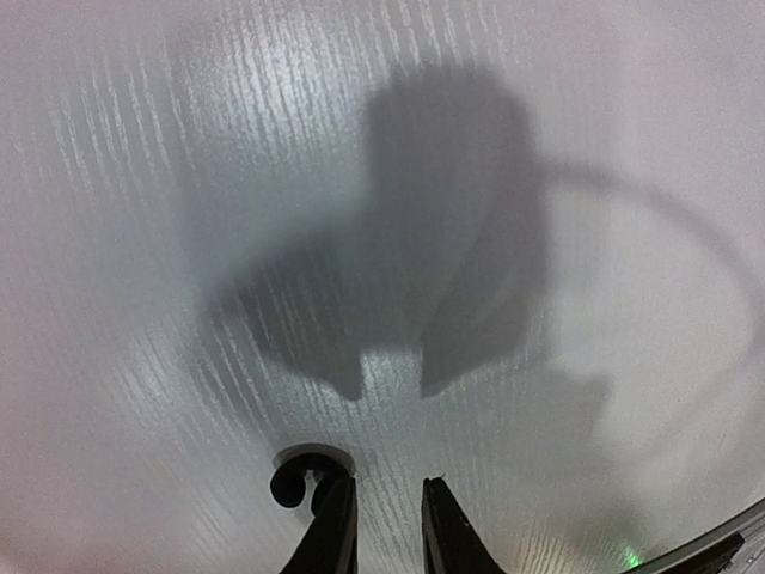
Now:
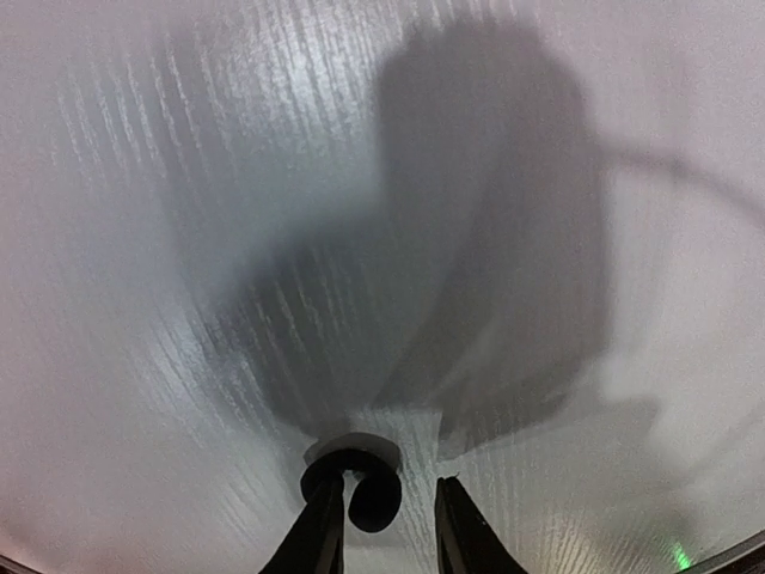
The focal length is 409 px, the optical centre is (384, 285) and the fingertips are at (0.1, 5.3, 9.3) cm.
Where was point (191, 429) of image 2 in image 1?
[173, 434]
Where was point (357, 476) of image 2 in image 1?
[316, 477]
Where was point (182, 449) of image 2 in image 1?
[164, 453]
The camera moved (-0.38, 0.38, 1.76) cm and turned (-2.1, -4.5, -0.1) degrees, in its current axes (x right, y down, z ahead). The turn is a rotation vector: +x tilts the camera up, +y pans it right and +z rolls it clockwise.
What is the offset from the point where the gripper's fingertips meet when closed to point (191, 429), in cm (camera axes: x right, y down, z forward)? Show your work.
In image 1: (173, 434)
Lens distortion: too large to triangulate
Estimated depth ≈ 9.9 cm
Right of the camera ≈ -5.3 cm
Down from the camera ≈ 4.0 cm
From the fingertips = (right, down, depth) - fingertips = (-5.3, 4.0, 9.9) - (0.1, 5.3, 9.3) = (-5.4, -1.3, 0.6) cm
Between the fingers? no
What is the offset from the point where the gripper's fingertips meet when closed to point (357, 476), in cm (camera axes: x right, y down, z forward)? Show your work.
In image 1: (316, 477)
Lens distortion: too large to triangulate
Estimated depth ≈ 10.0 cm
Right of the camera ≈ -0.7 cm
Down from the camera ≈ 5.0 cm
From the fingertips = (right, down, depth) - fingertips = (-0.7, 5.0, 10.0) - (0.1, 5.3, 9.3) = (-0.8, -0.3, 0.7) cm
Between the fingers? maybe
